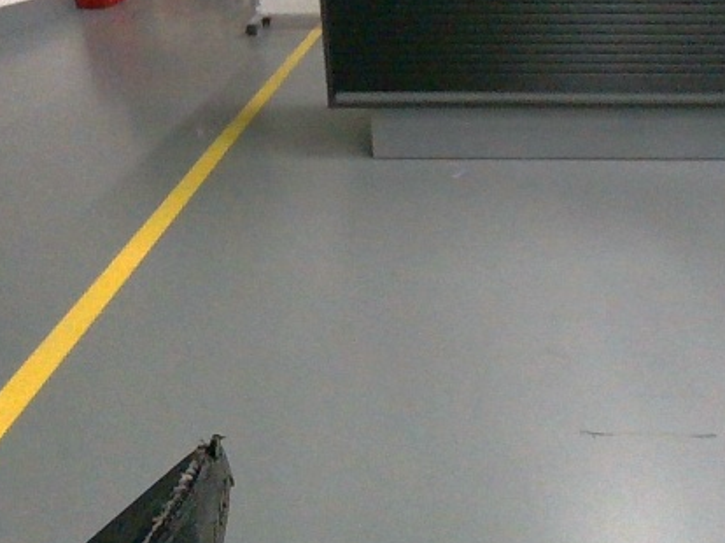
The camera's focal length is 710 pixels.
**Question:** Give me the depth of pixel (584, 56). (in m)
**Answer:** 1.63 metres.

**Question:** Give me the depth of pixel (330, 98). (in m)
**Answer:** 1.77 metres.

**Question:** Tell me the distance from the viewpoint to pixel (638, 14). (in m)
**Answer:** 1.57 metres.

**Question:** Looking at this photo, what's the depth of pixel (650, 34)? (in m)
**Answer:** 1.59 metres.

**Question:** What's the z-distance of pixel (617, 18) from the camera? (in m)
**Answer:** 1.58 metres.

**Question:** how far pixel (584, 56) from pixel (650, 34)
(in m)
**Answer:** 0.16 metres.

**Question:** What is the distance between the camera and pixel (626, 51)? (in m)
**Answer:** 1.61 metres.

